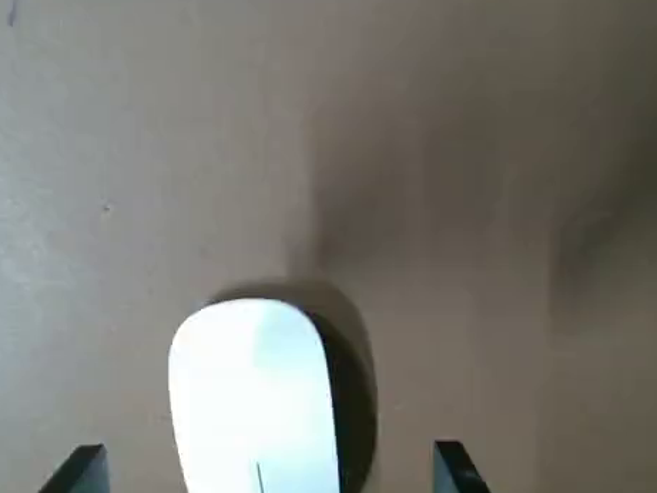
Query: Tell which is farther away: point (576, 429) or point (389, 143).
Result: point (576, 429)
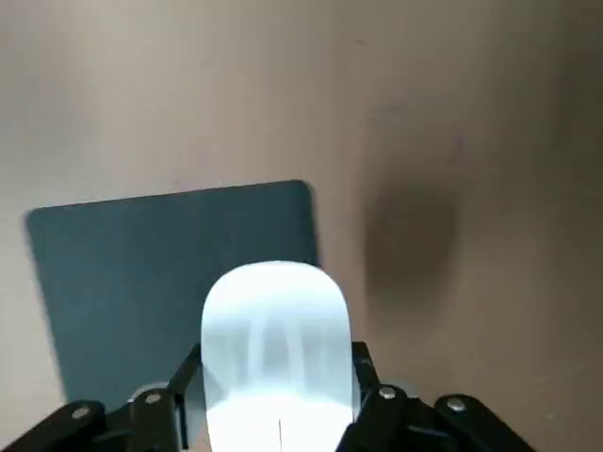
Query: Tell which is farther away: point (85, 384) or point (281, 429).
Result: point (85, 384)
